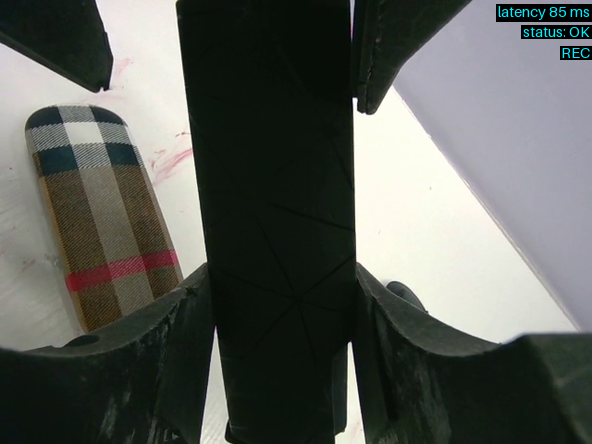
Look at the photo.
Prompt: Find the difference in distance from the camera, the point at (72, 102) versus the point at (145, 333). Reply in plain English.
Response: Around 184 millimetres, I think.

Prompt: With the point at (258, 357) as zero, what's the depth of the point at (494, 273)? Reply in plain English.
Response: Looks like 420 millimetres.

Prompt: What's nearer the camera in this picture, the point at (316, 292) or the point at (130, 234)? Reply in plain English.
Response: The point at (316, 292) is in front.

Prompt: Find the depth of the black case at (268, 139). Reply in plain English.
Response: It's roughly 107 millimetres from the lens.

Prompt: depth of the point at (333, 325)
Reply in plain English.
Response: About 122 millimetres from the camera.

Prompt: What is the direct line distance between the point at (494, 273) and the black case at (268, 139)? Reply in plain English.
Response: Best guess: 544 millimetres.

